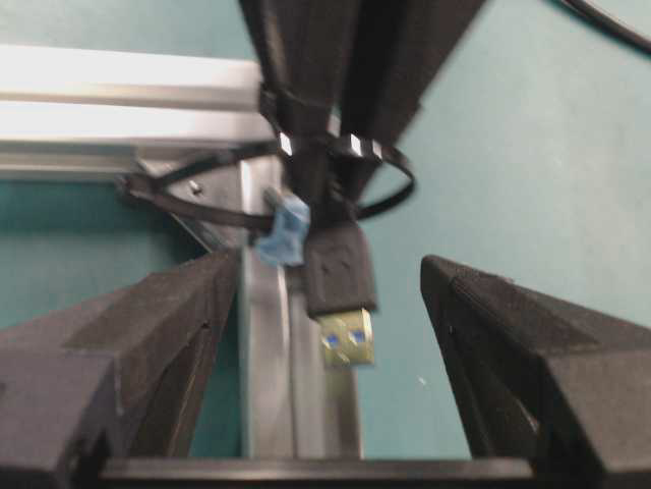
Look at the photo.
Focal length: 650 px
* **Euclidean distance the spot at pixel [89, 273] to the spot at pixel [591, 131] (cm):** 19.4
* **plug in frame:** YES.
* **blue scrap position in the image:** [286, 229]
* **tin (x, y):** Not visible.
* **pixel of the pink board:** Can't see any pink board.
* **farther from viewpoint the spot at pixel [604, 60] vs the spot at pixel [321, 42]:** spot at pixel [604, 60]
